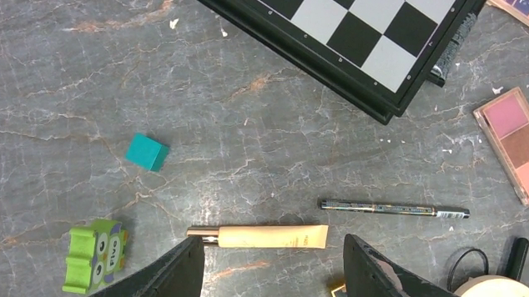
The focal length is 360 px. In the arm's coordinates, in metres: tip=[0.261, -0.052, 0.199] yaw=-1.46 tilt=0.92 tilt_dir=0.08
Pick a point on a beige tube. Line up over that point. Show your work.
Beige tube: at (306, 236)
Going straight down, the gripper lands at: (267, 226)
Offset right in the picture ≈ 0.035 m
Offset up in the picture ≈ -0.010 m
Picture right, in the arm's axes = (cos(yaw), sin(yaw)) = (cos(-1.46), sin(-1.46)) = (0.111, -0.994)
Picture up, in the arm's axes = (-sin(yaw), cos(yaw)) = (0.994, 0.111)
Move = offset right * picture right + offset up * picture up = 0.035 * (0.111, -0.994) + (-0.010) * (0.994, 0.111) = (-0.006, -0.036) m
Goal = tip + move = (0.261, -0.052) + (-0.006, -0.036) = (0.255, -0.088) m
Distance to move = sqrt((-0.006)^2 + (-0.036)^2) = 0.036 m
Lined up already (within 0.02 m)? 0.036 >= 0.02, so no
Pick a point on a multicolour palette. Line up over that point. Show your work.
Multicolour palette: at (506, 117)
Going straight down, the gripper lands at: (267, 226)
Offset right in the picture ≈ 0.227 m
Offset up in the picture ≈ 0.099 m
Picture right, in the arm's axes = (cos(yaw), sin(yaw)) = (cos(-1.46), sin(-1.46)) = (0.111, -0.994)
Picture up, in the arm's axes = (-sin(yaw), cos(yaw)) = (0.994, 0.111)
Move = offset right * picture right + offset up * picture up = 0.227 * (0.111, -0.994) + 0.099 * (0.994, 0.111) = (0.124, -0.215) m
Goal = tip + move = (0.261, -0.052) + (0.124, -0.215) = (0.385, -0.267) m
Distance to move = sqrt(0.124^2 + (-0.215)^2) = 0.248 m
Lined up already (within 0.02 m)? 0.248 >= 0.02, so no
